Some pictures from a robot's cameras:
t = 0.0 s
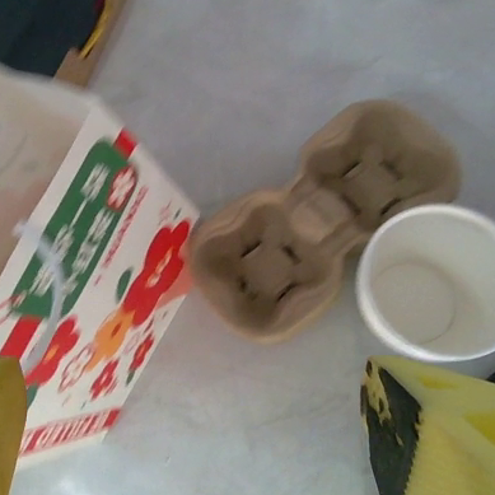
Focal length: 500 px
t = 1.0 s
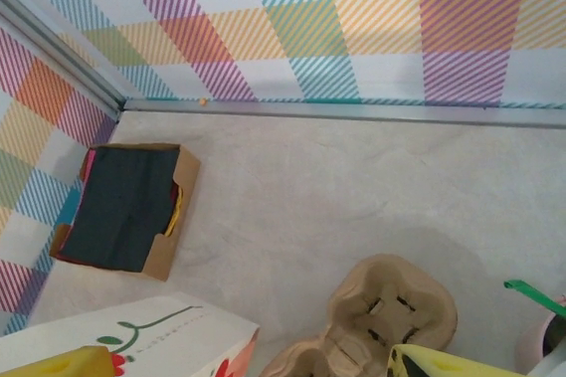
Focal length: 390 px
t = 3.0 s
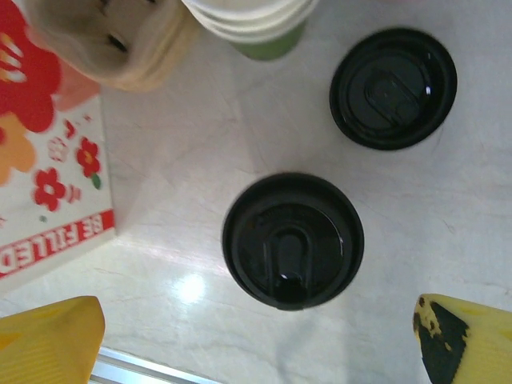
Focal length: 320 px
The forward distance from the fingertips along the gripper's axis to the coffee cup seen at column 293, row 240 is 8.4cm.
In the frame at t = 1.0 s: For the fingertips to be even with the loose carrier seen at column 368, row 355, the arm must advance 20.1cm.
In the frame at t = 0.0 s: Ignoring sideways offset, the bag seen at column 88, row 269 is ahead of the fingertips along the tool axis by 17.0cm.
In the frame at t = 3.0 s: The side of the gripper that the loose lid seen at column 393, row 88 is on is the right.
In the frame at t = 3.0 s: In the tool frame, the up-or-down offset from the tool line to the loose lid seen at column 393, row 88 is 3.7cm up.
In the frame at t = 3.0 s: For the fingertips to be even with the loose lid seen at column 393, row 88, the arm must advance 19.6cm.
